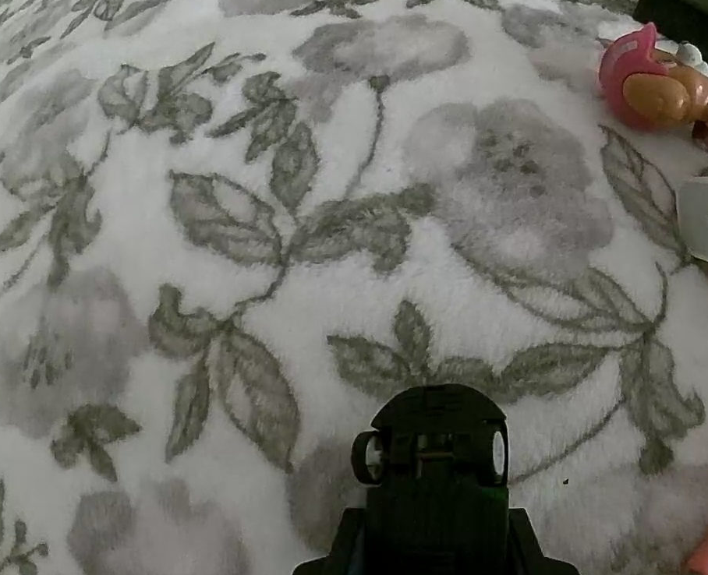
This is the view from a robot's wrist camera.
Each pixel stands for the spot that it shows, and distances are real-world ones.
dist the spot at pixel [595, 166] to the spot at pixel [357, 347]? -> 4.0 inches
how about the spot at pixel [357, 347], is it farther than 7.4 inches from the camera
Return a boolean. -> false
How far is the spot at pixel [231, 203] from me, looking through this camera? -> 6.2 inches
Check whether the spot at pixel [525, 270] lies at a greater depth than the spot at pixel [58, 130]. Return a boolean. -> false
How far into the scene is the spot at pixel [568, 71], counting from the camera? -> 6.6 inches
how far is it the spot at pixel [58, 130] to the spot at pixel [568, 71] -> 8.7 inches
